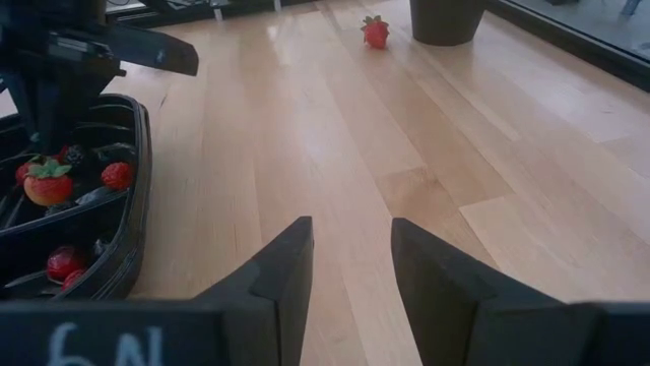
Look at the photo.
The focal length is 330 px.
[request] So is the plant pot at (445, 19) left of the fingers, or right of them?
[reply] right
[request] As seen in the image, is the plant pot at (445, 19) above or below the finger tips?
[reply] above
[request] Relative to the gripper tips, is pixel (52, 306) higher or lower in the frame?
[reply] lower
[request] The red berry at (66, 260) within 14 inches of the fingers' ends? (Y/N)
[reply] Y
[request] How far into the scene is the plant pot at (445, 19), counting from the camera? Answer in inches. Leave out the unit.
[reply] 16
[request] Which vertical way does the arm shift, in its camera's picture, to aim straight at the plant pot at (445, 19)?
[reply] up
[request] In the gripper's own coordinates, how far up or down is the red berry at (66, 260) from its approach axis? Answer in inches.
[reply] down 2
